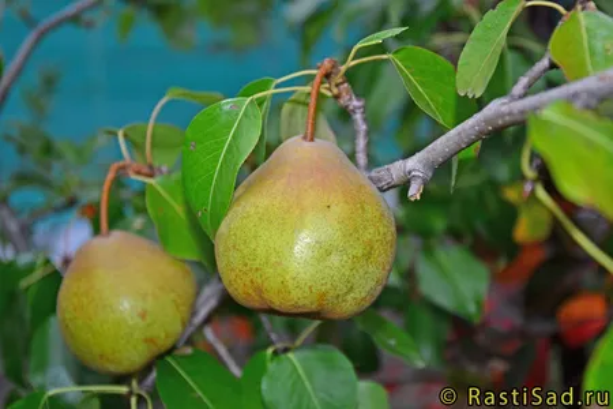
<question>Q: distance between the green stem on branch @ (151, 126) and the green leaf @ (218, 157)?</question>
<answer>about 15.0 cm</answer>
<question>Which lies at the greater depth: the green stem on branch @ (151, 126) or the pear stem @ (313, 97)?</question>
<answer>the green stem on branch</answer>
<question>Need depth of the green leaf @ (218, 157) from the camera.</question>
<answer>about 54.6 cm</answer>
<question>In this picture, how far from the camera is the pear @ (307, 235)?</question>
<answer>about 50.8 cm</answer>
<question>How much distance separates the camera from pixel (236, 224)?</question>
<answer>about 52.8 cm</answer>
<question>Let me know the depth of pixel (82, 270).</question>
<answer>about 61.4 cm</answer>
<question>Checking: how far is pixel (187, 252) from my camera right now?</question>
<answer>about 62.8 cm</answer>
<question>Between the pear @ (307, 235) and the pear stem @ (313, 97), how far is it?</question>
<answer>about 7.2 cm</answer>
